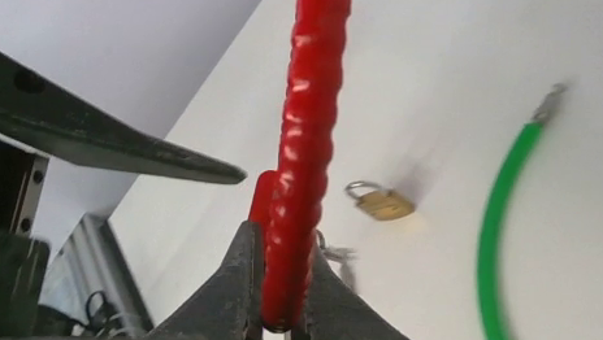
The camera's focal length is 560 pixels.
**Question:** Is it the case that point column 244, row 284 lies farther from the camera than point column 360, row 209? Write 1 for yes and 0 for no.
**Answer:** 0

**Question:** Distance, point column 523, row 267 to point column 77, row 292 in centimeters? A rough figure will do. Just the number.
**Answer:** 61

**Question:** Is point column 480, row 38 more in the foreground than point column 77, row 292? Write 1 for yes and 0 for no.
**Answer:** 1

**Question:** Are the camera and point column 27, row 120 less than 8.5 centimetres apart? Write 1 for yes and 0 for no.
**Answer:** 0

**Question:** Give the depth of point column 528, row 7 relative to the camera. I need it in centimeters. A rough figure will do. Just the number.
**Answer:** 46

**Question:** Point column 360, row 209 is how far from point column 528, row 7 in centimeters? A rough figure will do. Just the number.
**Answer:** 22

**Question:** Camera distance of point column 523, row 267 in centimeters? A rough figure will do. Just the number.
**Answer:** 37

